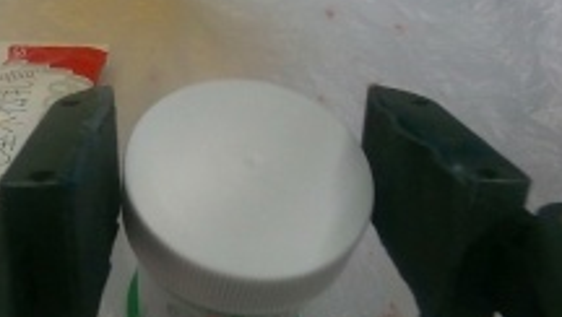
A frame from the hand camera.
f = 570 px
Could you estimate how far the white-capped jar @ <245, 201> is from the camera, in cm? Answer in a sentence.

In camera coordinates, the white-capped jar @ <245, 201> has a depth of 7.8 centimetres.

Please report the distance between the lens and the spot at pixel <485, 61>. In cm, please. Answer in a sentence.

The spot at pixel <485, 61> appears at a camera distance of 21.1 centimetres.

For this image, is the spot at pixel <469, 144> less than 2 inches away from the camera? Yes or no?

No

